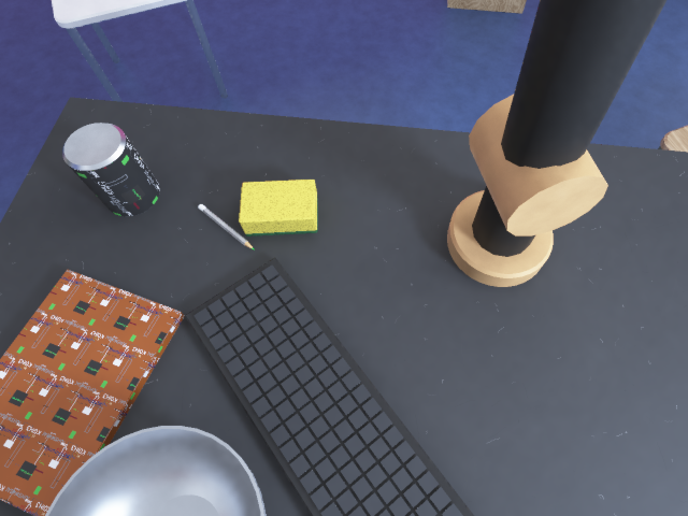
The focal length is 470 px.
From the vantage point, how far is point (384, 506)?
1.549 feet

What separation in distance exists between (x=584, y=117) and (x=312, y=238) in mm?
375

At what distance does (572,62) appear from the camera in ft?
1.022

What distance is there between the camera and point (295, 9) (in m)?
2.223

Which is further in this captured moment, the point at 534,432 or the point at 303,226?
the point at 303,226

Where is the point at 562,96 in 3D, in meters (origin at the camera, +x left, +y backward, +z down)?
(-0.164, -0.337, -0.121)

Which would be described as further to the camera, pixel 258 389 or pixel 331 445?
pixel 258 389

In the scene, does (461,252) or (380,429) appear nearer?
(380,429)

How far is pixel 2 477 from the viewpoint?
0.511 meters

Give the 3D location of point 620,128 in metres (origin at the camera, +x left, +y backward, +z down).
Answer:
(-1.120, -1.805, -0.524)

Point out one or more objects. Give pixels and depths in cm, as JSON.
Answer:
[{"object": "keyboard", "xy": [317, 404], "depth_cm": 51.9}, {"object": "sponge", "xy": [278, 208], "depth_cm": 61.5}, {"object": "pencil", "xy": [225, 226], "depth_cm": 64.3}, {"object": "can", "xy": [112, 169], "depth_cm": 58.2}]

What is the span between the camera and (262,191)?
0.627 metres

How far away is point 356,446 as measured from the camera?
497 mm

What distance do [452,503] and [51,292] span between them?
532 mm

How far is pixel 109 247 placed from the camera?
646 mm

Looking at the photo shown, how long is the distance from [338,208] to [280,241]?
9.3 cm

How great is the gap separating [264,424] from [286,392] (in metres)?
0.039

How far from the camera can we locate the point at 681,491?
18.48 inches
